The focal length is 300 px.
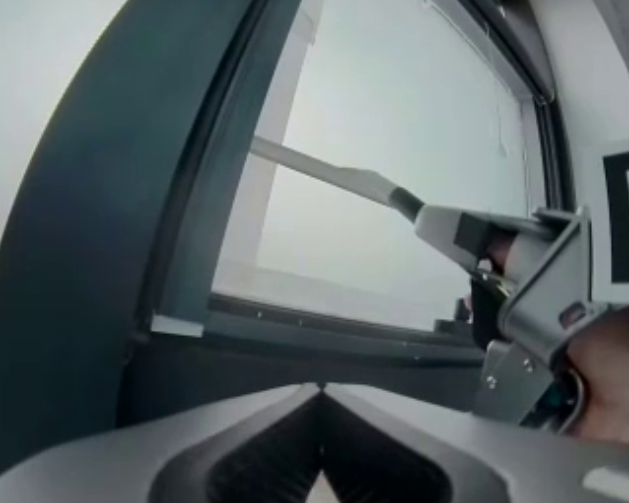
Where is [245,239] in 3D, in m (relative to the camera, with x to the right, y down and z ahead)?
(-0.066, -0.011, 0.282)

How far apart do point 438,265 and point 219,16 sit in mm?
421

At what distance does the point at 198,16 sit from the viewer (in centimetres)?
15.9

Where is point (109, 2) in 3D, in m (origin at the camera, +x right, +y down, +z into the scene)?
(-0.188, -0.224, 0.192)

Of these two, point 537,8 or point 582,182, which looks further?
point 537,8

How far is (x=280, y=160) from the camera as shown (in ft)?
1.01

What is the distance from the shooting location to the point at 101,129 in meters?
0.13

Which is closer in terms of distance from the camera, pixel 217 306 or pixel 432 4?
pixel 217 306

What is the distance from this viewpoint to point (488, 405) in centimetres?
12.2

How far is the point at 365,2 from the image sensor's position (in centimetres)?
42.2

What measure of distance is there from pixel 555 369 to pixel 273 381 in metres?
0.18

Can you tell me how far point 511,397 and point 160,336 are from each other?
19.4 cm

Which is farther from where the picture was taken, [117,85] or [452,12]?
[452,12]

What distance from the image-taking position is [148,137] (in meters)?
0.14

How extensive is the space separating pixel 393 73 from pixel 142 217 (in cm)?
45.8

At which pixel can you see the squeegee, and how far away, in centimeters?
[344, 180], 29.2 centimeters

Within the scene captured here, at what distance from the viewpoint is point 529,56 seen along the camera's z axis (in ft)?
1.99

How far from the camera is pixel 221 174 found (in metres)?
0.19
